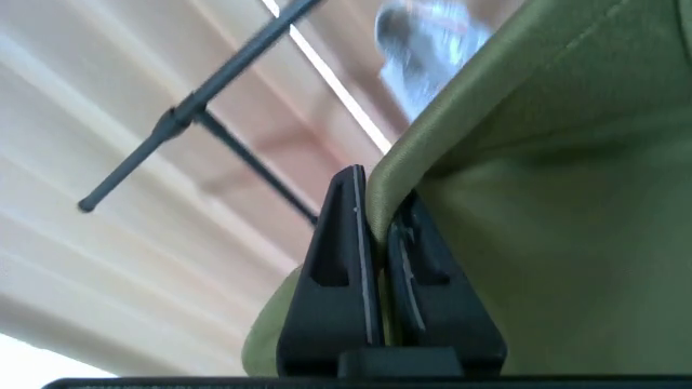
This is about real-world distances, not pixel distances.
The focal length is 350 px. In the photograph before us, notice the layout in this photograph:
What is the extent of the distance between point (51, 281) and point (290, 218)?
2.030ft

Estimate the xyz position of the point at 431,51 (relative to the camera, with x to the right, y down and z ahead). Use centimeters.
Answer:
(11.7, -18.5, 44.2)

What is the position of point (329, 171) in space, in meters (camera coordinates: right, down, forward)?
(-0.026, -0.062, 0.848)

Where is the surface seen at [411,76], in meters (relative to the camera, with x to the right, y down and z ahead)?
(0.096, -0.163, 0.470)

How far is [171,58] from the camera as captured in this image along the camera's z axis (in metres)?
0.651

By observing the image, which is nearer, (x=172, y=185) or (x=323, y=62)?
(x=323, y=62)

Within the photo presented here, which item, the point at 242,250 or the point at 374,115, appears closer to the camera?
the point at 374,115

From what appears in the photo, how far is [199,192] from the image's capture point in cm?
83.2

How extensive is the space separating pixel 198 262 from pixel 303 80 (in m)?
0.581

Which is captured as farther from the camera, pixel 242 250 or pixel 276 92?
pixel 242 250

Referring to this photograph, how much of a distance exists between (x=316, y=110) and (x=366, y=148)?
0.137m

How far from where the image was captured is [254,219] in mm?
898

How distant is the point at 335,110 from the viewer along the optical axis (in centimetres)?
71.6

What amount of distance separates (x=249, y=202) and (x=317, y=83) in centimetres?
34.7

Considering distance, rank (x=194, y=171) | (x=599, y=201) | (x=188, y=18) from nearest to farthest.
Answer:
(x=599, y=201)
(x=188, y=18)
(x=194, y=171)

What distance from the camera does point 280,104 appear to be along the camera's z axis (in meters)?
0.733

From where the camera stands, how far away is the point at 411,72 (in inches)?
18.49

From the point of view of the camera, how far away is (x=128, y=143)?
76.2cm

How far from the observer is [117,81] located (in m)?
0.677

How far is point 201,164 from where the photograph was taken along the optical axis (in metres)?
0.788

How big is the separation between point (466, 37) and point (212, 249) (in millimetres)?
822

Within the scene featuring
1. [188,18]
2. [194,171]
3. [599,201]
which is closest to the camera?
[599,201]

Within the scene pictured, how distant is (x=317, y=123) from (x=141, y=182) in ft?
1.385
